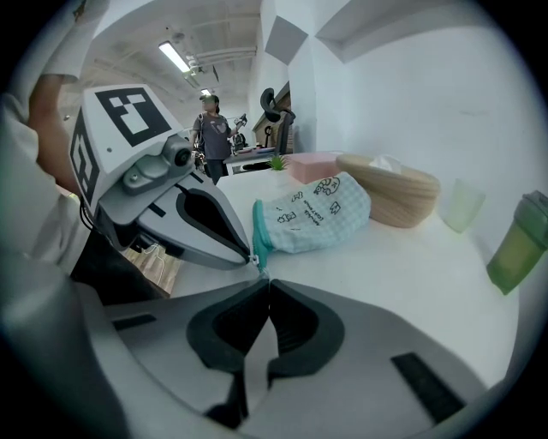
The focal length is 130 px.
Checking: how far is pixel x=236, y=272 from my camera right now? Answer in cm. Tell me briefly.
In this image, the depth of pixel x=236, y=272 is roughly 14.0 cm.
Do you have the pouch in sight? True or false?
true
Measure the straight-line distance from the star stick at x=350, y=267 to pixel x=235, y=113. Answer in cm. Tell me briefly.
I can't find the star stick in this picture.
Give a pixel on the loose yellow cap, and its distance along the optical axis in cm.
I'd need a view that shows the loose yellow cap, and this one doesn't.
